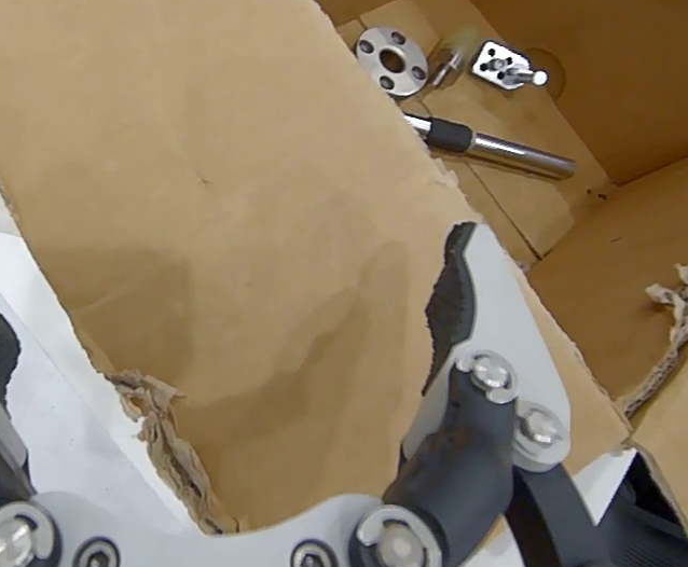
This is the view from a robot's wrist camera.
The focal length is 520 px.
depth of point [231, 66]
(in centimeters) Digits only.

15.1

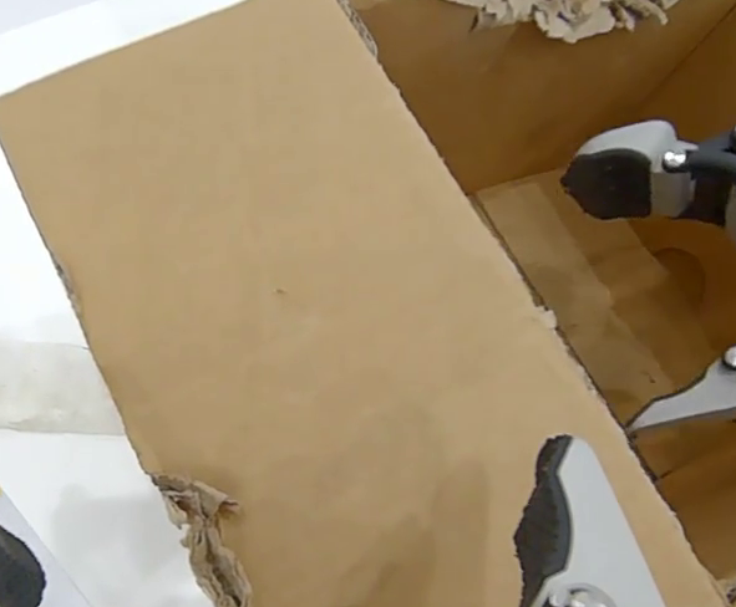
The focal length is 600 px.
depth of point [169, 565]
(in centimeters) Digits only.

24.6

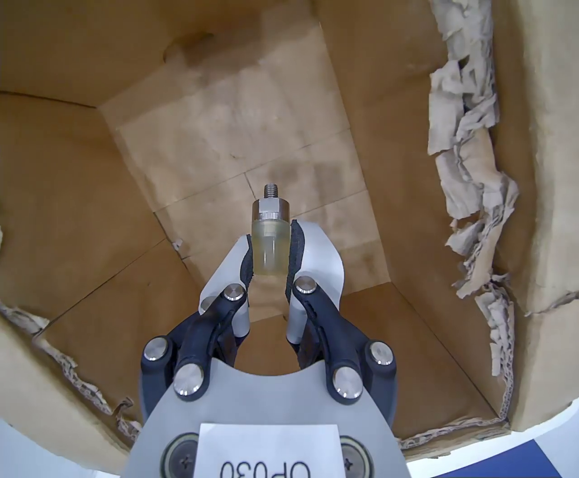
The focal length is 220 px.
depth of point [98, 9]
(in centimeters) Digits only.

10.3

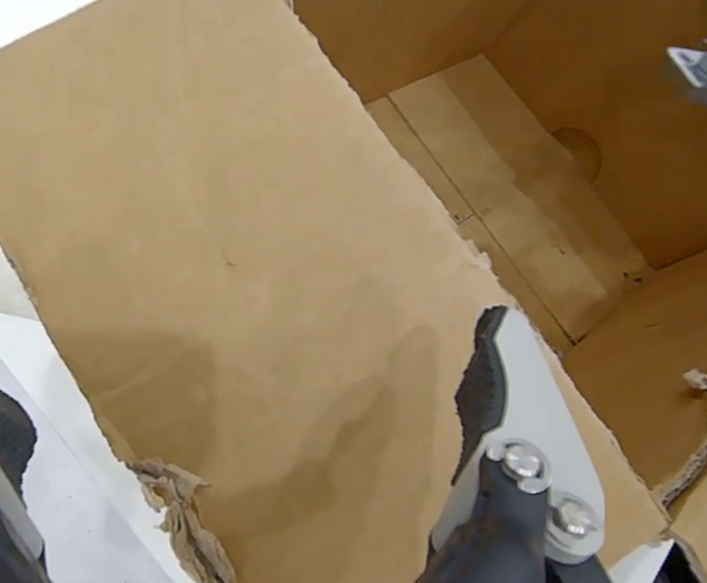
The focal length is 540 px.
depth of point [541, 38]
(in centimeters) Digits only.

42.9

